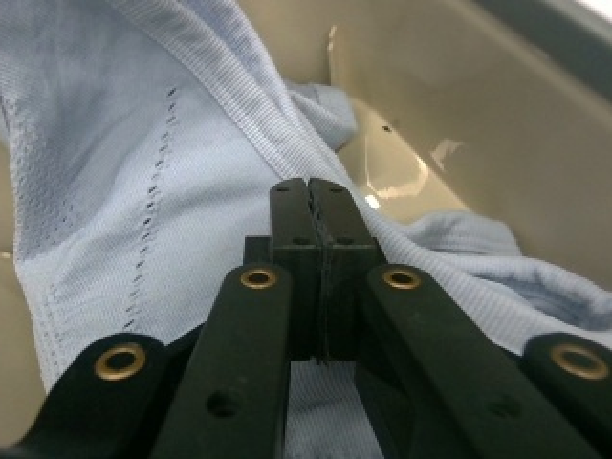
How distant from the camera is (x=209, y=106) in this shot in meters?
0.120

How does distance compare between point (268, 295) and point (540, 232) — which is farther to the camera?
point (540, 232)

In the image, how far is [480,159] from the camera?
0.478ft

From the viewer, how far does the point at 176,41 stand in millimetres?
109

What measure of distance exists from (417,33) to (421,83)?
0.064ft

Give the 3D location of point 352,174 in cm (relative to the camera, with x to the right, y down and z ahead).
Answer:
(2.0, -2.3, 18.1)

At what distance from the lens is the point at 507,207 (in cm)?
14.3

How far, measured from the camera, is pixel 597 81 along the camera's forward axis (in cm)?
9.4

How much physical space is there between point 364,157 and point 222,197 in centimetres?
8.5

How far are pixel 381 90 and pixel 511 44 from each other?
0.074 metres

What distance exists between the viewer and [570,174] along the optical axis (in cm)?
11.5

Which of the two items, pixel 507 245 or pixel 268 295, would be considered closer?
pixel 268 295

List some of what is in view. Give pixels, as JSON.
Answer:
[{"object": "pale blue cloth", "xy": [159, 180]}]

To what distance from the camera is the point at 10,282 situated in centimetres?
15.9

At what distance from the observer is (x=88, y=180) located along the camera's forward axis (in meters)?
0.120

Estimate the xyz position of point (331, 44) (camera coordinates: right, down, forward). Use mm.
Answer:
(10, -74, 166)
